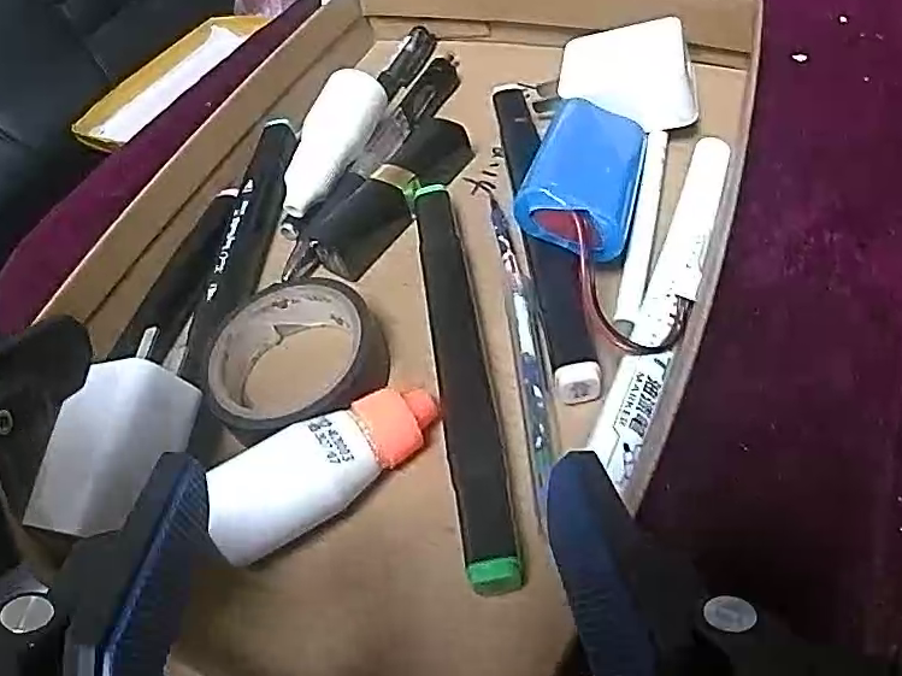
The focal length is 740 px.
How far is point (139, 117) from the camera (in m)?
1.002
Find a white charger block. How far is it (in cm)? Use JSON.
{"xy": [112, 446], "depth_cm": 19.5}
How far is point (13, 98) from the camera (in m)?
0.989
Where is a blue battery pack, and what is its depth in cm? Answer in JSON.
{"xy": [582, 175], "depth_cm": 21.9}
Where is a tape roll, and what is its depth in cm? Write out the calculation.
Position in the image: (299, 356)
Edge pixels: (205, 384), (380, 320)
Apparent size = sqrt((380 - 205)^2 + (384 - 320)^2) = 186 px
Actual size: about 5.8 cm
Distance = focal length * actual size / apparent size = 740 * 5.8 / 186 = 23.1 cm
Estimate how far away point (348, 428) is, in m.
0.195
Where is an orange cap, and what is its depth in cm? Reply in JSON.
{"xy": [388, 427], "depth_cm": 19.5}
